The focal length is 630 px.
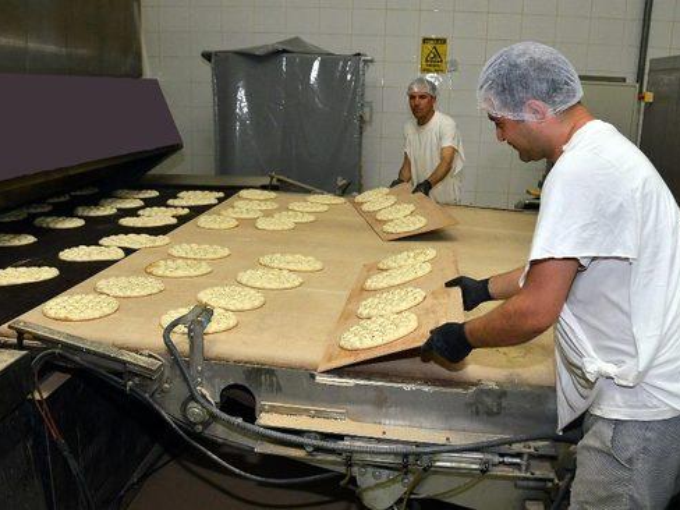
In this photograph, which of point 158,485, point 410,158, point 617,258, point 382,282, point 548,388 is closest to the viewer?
point 617,258

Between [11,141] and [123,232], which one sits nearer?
[11,141]

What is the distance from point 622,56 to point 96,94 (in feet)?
14.6

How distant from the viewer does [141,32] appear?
4726 millimetres

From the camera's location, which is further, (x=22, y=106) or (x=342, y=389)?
(x=22, y=106)

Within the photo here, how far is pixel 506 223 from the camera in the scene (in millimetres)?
3863

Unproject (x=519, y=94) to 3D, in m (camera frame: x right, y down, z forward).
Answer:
(0.47, -0.42, 1.64)

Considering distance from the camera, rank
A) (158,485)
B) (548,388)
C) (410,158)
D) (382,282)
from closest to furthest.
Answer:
(548,388), (382,282), (158,485), (410,158)

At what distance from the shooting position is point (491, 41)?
5.67 metres

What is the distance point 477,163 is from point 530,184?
548 mm

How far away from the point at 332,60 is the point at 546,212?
13.1ft

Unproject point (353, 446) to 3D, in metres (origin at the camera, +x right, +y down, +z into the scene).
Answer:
(0.04, 0.53, 1.75)

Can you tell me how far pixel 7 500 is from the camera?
178cm

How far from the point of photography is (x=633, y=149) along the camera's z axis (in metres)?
1.55

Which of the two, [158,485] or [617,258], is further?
[158,485]

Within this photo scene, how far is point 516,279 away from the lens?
2.15 meters

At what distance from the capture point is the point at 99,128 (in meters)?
3.82

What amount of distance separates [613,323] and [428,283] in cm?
101

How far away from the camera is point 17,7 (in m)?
3.25

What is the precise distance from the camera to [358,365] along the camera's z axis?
1.91 meters

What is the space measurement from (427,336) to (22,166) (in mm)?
2157

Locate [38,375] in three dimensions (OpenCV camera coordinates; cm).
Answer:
(-95, 38, 201)

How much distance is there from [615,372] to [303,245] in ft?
6.61
